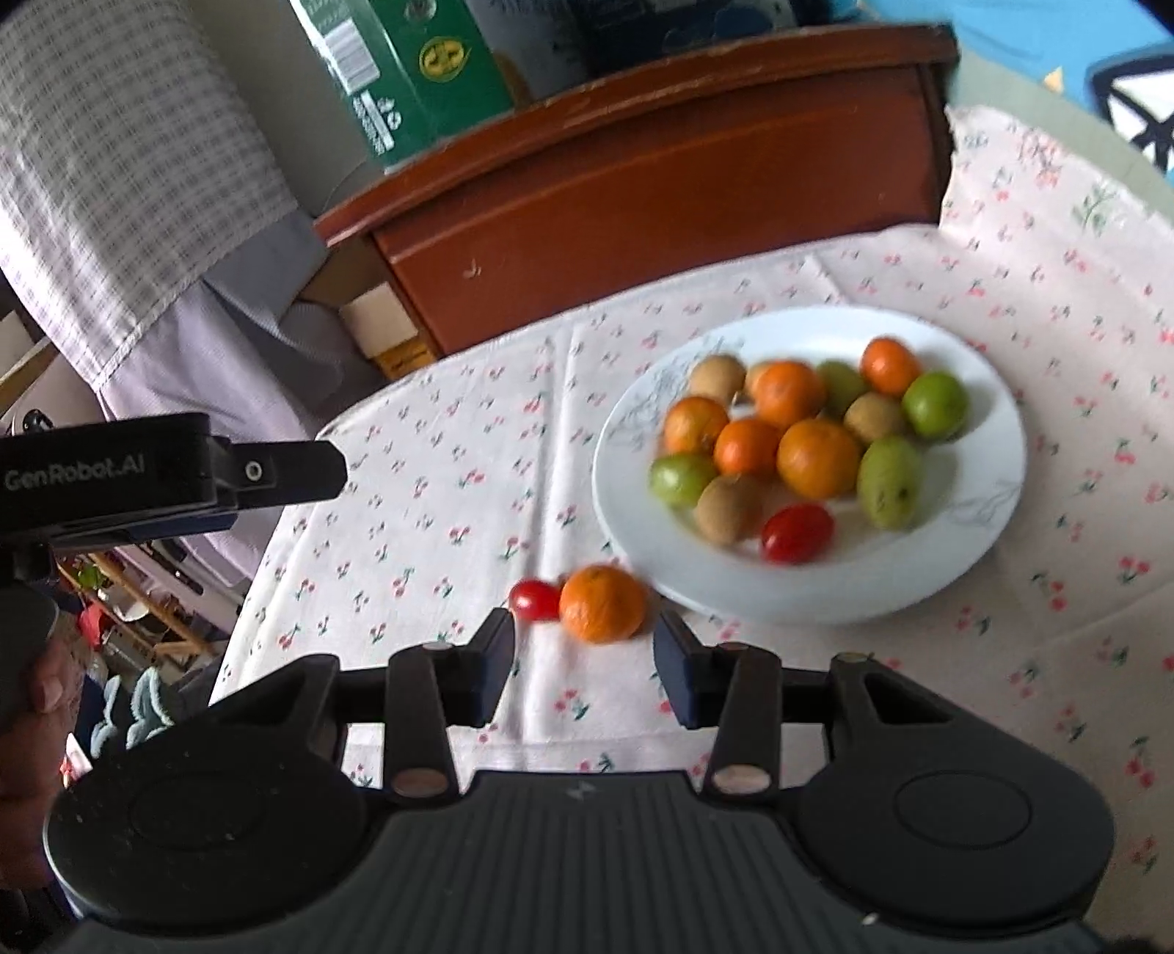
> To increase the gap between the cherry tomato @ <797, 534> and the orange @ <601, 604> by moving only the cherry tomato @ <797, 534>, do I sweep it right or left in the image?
right
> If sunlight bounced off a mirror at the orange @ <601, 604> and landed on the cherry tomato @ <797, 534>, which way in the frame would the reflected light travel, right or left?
right
